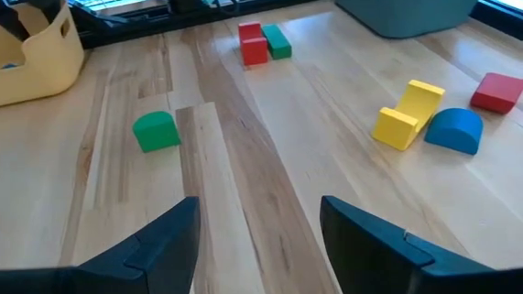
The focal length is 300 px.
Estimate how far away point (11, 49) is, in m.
0.436
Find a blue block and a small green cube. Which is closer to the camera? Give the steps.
Blue block: pixel (454, 129), depth ≈ 23.6 cm
Small green cube: pixel (155, 130), depth ≈ 27.3 cm
Comparison: 23.6 < 27.3
Closer: blue block
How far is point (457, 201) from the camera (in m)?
0.214
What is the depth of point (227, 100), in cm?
33.2
